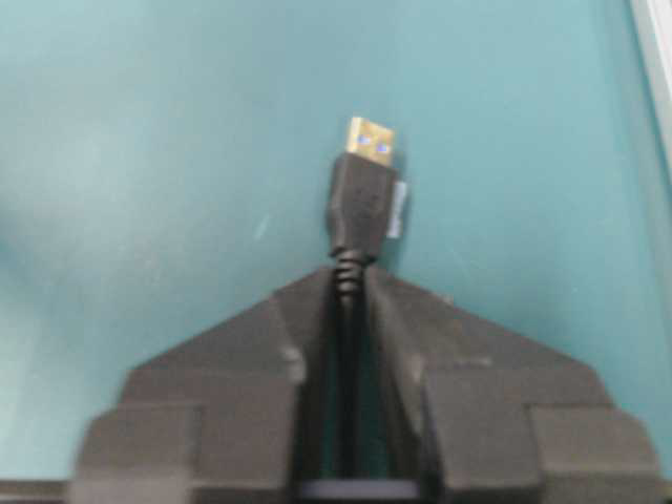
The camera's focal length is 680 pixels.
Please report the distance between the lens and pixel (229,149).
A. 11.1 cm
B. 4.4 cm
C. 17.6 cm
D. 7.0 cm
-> C.
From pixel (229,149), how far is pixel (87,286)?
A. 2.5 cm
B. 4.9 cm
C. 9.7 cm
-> B.
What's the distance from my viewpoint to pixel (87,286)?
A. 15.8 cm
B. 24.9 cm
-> A.
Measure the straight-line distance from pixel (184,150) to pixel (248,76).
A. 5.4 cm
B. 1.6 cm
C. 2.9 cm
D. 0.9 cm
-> C.
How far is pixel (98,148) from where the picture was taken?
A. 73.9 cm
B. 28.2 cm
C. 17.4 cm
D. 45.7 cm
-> C.
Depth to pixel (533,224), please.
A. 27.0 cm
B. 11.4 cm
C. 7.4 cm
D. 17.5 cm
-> D.
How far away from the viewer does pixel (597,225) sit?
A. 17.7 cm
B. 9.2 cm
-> A.
